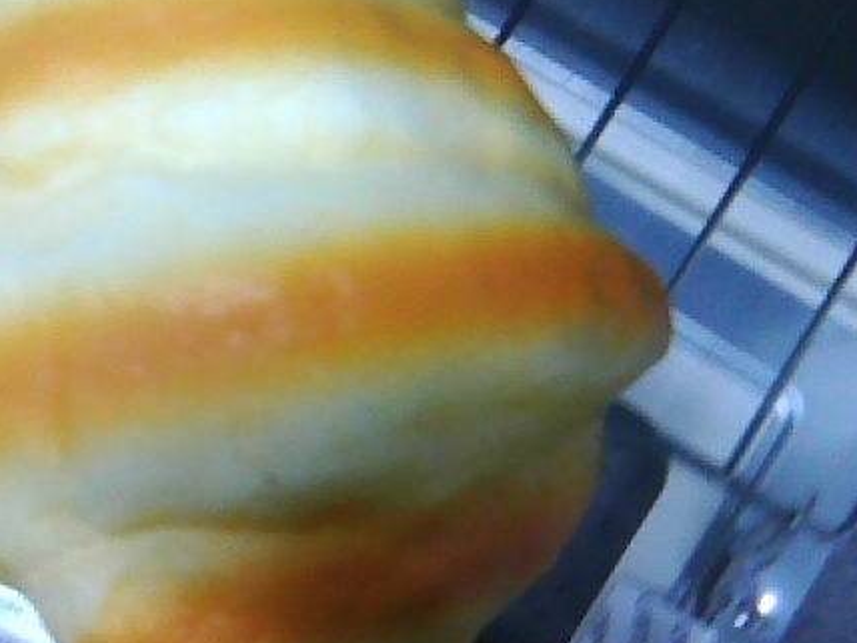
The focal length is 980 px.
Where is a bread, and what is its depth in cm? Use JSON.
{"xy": [269, 319], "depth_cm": 7.4}
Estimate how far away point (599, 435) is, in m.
0.094
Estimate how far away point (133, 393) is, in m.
0.076
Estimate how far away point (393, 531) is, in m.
0.081
